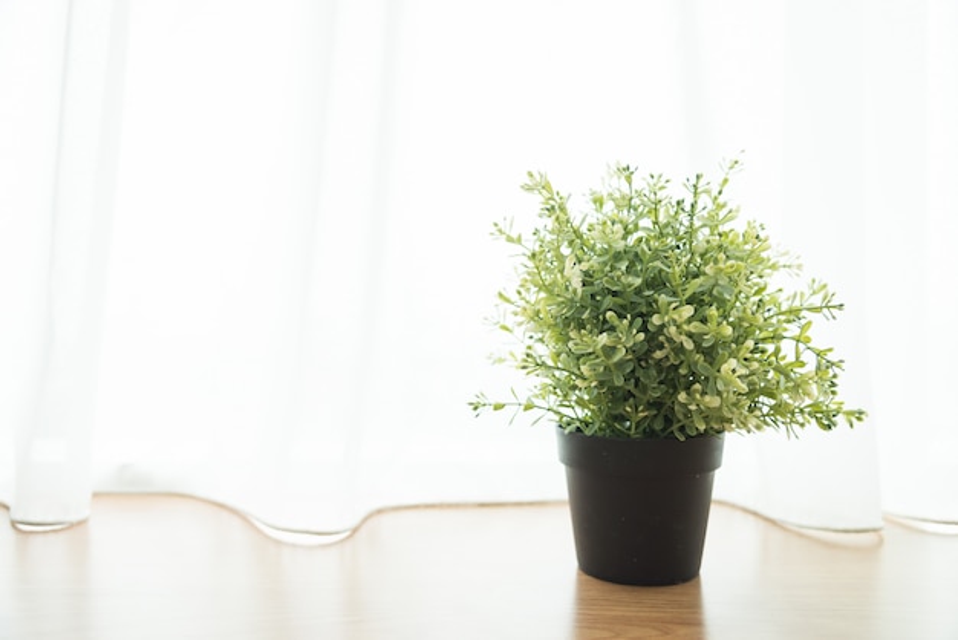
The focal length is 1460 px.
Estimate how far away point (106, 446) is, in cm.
99.8
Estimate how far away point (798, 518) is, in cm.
98.6
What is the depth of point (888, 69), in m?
1.027
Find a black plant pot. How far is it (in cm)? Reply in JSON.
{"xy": [640, 506], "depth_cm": 82.0}
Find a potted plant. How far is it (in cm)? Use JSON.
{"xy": [658, 357], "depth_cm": 80.2}
